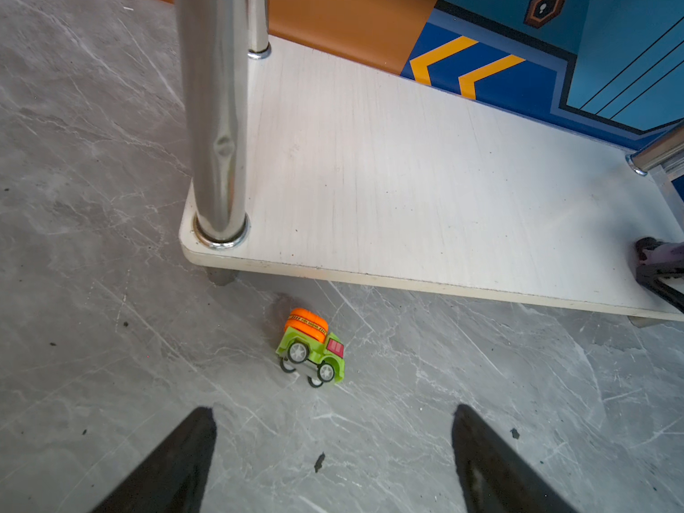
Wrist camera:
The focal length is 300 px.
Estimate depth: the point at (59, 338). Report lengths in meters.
0.180 m
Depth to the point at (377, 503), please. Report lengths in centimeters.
20.3 cm
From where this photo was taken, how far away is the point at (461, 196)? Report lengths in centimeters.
25.2 cm
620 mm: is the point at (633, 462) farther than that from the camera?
No
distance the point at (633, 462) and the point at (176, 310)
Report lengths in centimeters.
40.9 cm
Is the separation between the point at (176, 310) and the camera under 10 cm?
No
